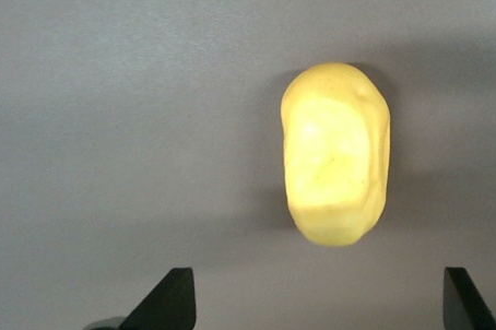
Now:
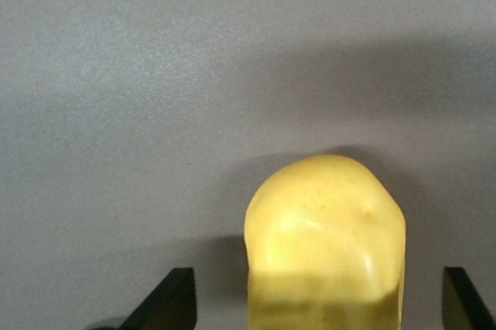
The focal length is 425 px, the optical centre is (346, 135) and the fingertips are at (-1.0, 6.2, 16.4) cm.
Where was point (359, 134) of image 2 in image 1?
[360, 54]
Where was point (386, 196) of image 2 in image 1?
[374, 88]
